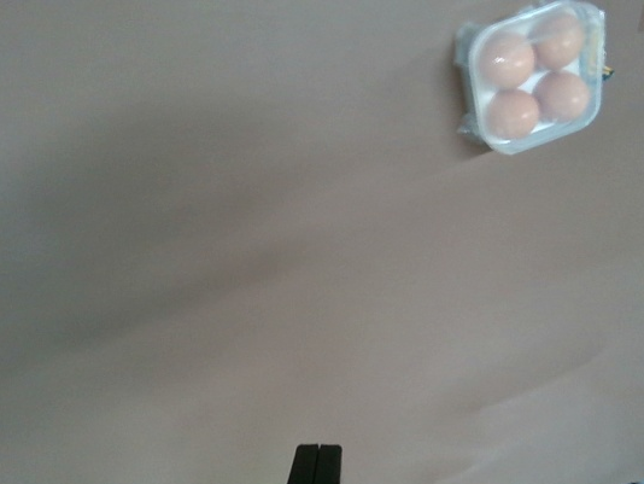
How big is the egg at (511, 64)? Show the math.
Actual span ≈ 4.5 cm
Edge pixels: (487, 40), (526, 79)
Span in pixels = √((526 - 487)² + (79 - 40)²) = 55 px
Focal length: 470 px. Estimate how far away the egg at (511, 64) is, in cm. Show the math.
Depth = focal length · actual span / span in pixels = 470 · 4.5 / 55 = 38.5 cm
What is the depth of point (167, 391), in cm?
50.0
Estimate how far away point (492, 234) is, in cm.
49.8
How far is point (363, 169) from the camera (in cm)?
43.0
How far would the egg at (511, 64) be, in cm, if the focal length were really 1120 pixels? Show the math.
Depth = focal length · actual span / span in pixels = 1120 · 4.5 / 55 = 91.6 cm
